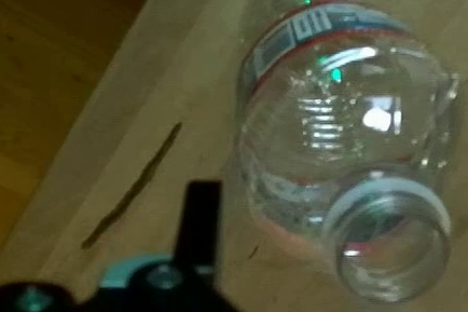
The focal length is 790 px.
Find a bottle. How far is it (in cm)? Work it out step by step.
Location: (344, 86)
Opposite edges: (237, 122), (452, 133)
Apparent size = sqrt((452 - 237)^2 + (133 - 122)^2) = 215 px
Actual size: about 5.7 cm
Depth = focal length * actual size / apparent size = 790 * 5.7 / 215 = 20.9 cm
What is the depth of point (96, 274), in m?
0.395
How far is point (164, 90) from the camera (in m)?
0.357
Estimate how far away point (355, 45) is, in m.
0.203
